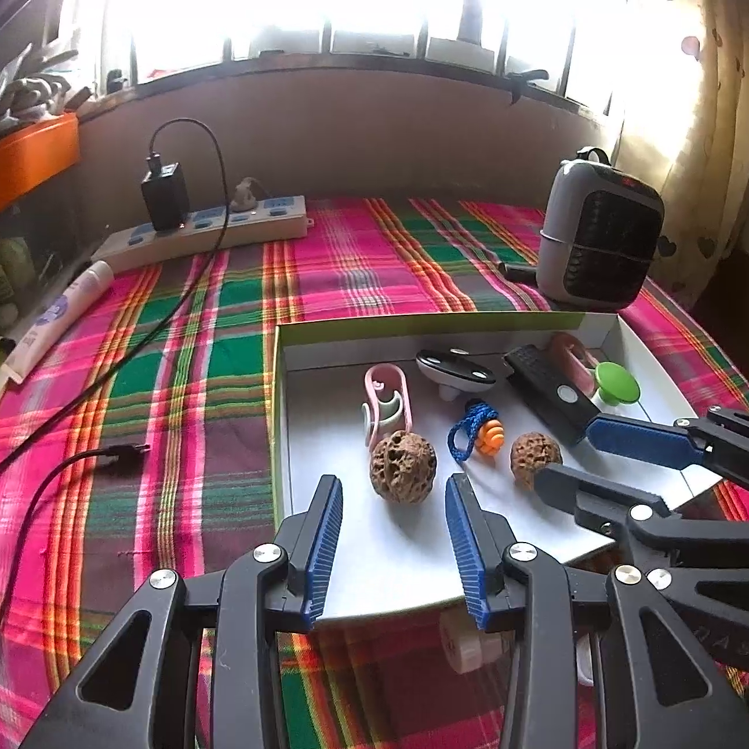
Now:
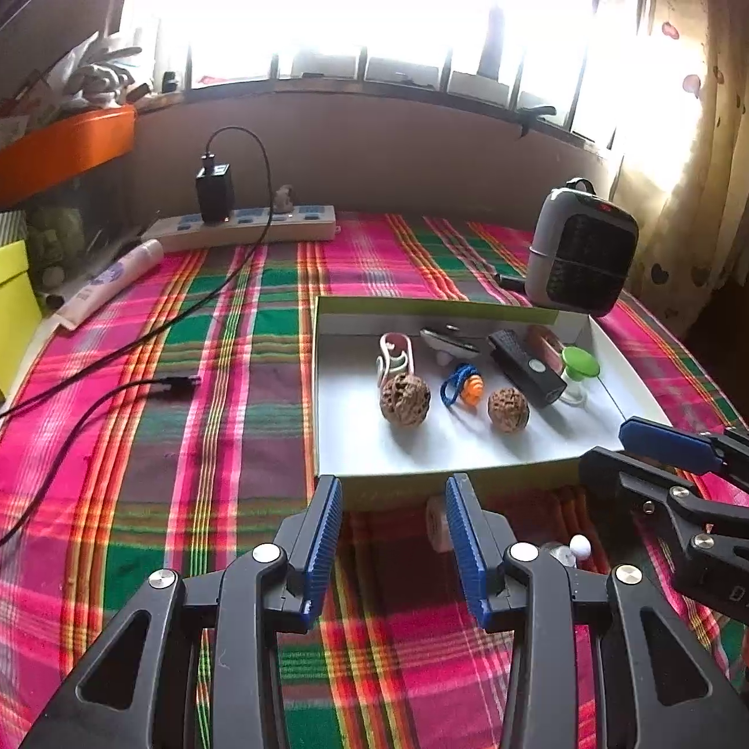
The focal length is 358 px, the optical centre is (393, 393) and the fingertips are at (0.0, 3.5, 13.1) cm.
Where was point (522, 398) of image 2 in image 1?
[553, 447]
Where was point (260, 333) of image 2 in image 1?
[217, 374]
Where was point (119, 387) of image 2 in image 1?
[65, 460]
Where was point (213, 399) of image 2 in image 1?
[165, 474]
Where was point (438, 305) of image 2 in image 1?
[437, 320]
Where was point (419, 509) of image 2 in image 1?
[430, 620]
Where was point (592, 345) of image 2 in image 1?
[623, 352]
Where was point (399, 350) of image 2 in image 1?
[391, 391]
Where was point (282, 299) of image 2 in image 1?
[243, 322]
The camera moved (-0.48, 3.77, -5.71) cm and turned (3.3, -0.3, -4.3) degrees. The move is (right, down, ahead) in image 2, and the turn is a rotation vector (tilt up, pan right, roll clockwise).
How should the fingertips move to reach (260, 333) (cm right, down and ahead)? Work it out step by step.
Match in image 1: (217, 374)
Lens distortion: significant, but it mostly cancels in the depth
Without the rotation = (217, 374) rotated by (-3.3, 0.3, 4.3) degrees = (221, 382)
Disparity in y = 382 - 333 = 49 px
Pixels from centre = 382 - 393 = -11 px
Depth = (focal length * move down - pixels from centre * move ahead) / disparity = (358 * 3.77 - (-11) * (-5.71)) / 49 = (1349.66 - 62.81) / 49 = 1286.85 / 49 = 26.3 cm
Right of the camera ≈ -10.3 cm
Down from the camera ≈ -4.7 cm
From the fingertips = (right, down, depth) - fingertips = (-10.3, -4.7, 26.3) - (0.0, 3.5, 13.1) = (-10.3, -8.2, 13.2) cm
Between the fingers? no
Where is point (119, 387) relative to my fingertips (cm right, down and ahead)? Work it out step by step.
Match in image 1: (65, 460)
Lens distortion: too large to triangulate
Depth by eye ≈ 19.4 cm
Right of the camera ≈ -18.9 cm
Down from the camera ≈ -0.4 cm
From the fingertips = (right, down, depth) - fingertips = (-18.9, -0.4, 19.4) - (0.0, 3.5, 13.1) = (-18.9, -3.9, 6.3) cm
Between the fingers? no
